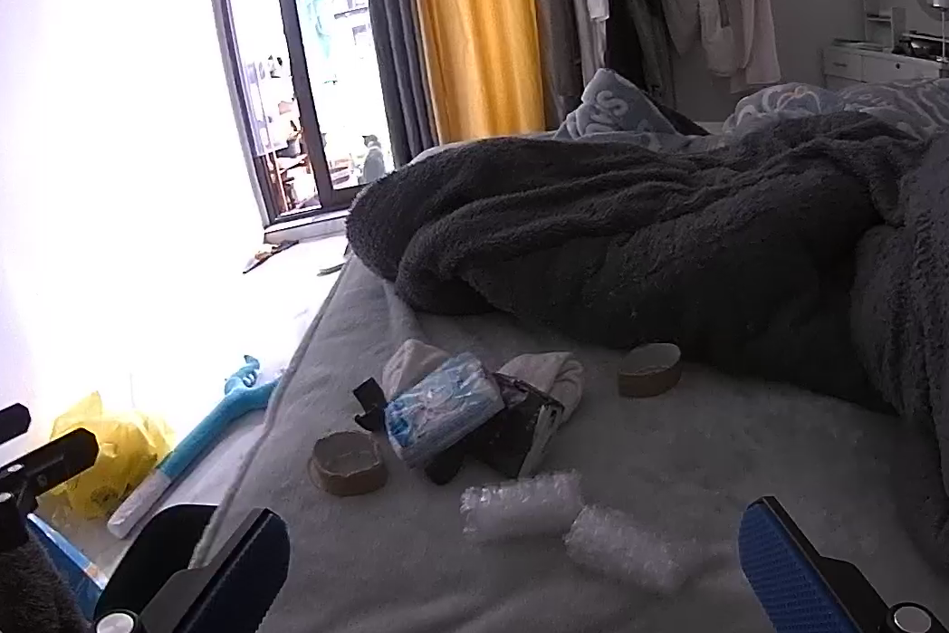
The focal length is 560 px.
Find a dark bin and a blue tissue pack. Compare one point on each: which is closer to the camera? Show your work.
Dark bin: pixel (156, 555), depth ≈ 55.3 cm
Blue tissue pack: pixel (445, 408), depth ≈ 34.2 cm
Depths: 34.2 < 55.3
Answer: blue tissue pack
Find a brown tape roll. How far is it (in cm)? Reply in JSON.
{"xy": [349, 461], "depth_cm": 34.8}
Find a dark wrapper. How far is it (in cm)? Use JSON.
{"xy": [523, 431], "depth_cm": 34.1}
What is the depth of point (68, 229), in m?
1.103
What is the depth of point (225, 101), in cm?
207.6
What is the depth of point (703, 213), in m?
0.437
